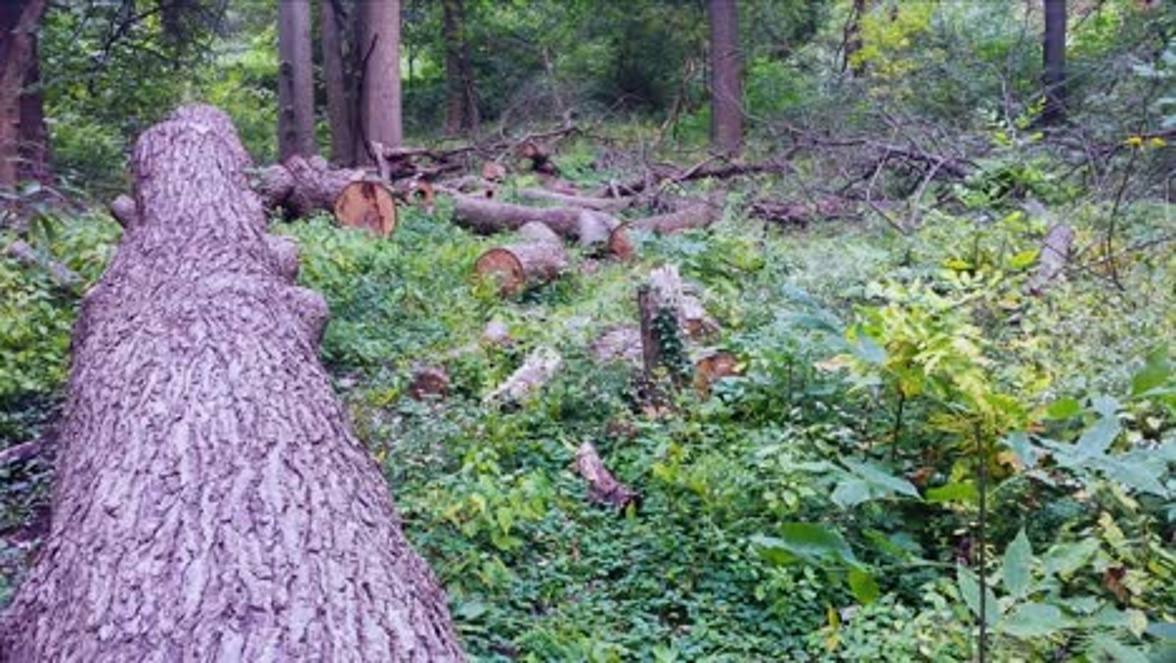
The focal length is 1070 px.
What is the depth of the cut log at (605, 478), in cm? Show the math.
Edge pixels: (578, 446), (636, 510)
Physical size ≈ 38.5 cm
Apparent size = √((636 − 578)² + (510 − 446)²) = 86 px
Depth = focal length × physical size ÷ apparent size = 1070 × 38.5 ÷ 86 = 479.0 cm
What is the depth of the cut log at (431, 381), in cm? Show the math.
Edge pixels: (408, 383), (450, 383)
Physical size ≈ 22.7 cm
Apparent size = 450 − 408 = 42 px
Depth = focal length × physical size ÷ apparent size = 1070 × 22.7 ÷ 42 = 578.3 cm
